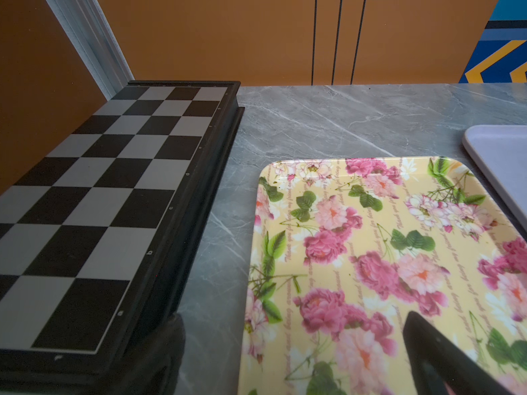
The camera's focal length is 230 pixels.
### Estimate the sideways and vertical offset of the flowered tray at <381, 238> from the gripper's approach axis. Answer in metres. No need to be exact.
0.07m right, 0.03m down

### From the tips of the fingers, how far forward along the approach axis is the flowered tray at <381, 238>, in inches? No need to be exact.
about 4in

